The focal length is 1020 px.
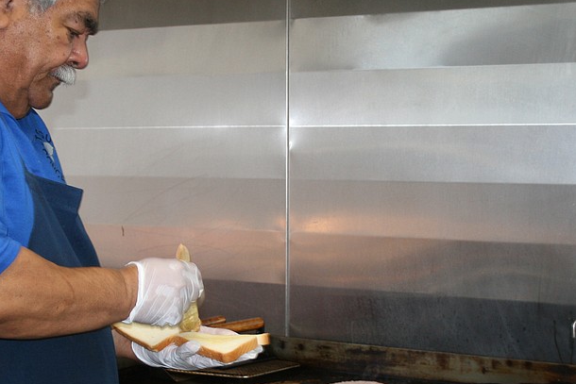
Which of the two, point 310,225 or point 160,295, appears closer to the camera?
point 160,295

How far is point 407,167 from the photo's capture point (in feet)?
8.83

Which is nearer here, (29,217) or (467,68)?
(29,217)

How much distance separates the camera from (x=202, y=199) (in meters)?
2.99

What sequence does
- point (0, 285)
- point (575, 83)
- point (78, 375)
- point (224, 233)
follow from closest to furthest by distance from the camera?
point (0, 285)
point (78, 375)
point (575, 83)
point (224, 233)

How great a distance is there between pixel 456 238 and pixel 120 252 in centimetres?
107

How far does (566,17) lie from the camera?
8.18 ft

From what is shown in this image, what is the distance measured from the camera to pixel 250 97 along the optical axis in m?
2.91

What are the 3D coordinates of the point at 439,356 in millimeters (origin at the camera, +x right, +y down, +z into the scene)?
(371, 403, 2502)

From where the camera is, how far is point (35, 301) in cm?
132

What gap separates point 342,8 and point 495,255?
776 millimetres

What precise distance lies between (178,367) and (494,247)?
96 centimetres

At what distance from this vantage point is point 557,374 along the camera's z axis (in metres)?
2.34

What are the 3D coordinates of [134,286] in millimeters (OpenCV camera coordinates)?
(-235, 144, 1543)

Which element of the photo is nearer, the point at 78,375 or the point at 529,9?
the point at 78,375

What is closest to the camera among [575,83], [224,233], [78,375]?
[78,375]

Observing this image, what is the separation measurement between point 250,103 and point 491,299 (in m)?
0.87

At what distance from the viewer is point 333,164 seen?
2797 mm

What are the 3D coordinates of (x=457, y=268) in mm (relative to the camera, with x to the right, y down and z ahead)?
(435, 197, 2637)

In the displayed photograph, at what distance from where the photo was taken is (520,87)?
254cm

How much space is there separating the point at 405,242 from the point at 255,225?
17.9 inches

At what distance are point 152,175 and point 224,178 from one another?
26 cm

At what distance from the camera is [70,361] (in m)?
1.52
